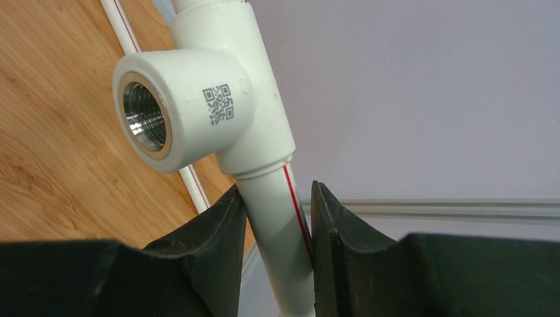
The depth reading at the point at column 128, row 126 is 98 mm.
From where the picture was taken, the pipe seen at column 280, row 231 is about 123 mm away.
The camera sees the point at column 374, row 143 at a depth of 536 mm.
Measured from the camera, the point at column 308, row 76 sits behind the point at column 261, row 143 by 397 mm.
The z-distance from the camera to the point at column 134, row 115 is 97 mm.
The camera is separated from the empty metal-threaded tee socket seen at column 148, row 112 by 98 mm.
